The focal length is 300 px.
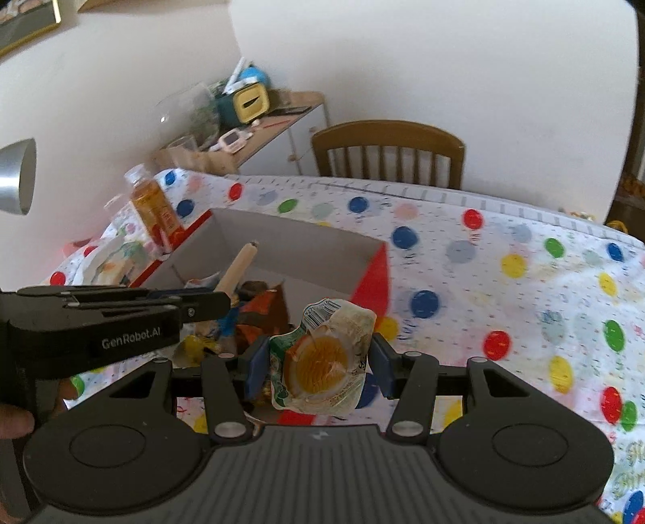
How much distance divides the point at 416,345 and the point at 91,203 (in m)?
0.871

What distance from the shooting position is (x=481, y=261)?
387 millimetres

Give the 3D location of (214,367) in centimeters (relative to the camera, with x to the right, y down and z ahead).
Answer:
(-3.2, 3.0, 8.5)

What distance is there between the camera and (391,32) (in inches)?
30.66

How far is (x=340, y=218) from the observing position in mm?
518

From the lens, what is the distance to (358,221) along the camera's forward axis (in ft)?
1.644

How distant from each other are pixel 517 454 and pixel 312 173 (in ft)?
3.697

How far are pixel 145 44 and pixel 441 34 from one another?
0.965 meters

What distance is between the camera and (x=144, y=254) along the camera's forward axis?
1.603 feet

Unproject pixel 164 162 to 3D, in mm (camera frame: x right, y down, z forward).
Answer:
(-486, -336, 819)

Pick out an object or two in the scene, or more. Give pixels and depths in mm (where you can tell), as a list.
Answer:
- balloon-print worktop (503, 241): 405 mm
- clear-wrapped orange jelly cup (322, 358)

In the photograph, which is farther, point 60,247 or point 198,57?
point 198,57

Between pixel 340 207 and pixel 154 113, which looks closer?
pixel 340 207

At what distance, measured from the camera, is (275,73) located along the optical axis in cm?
105.9

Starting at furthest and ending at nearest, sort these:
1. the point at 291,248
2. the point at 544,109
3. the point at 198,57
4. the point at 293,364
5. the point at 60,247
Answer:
1. the point at 198,57
2. the point at 544,109
3. the point at 60,247
4. the point at 291,248
5. the point at 293,364

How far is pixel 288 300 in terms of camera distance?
0.406 meters

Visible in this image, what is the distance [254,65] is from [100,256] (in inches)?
41.97

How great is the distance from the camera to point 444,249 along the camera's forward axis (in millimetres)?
420
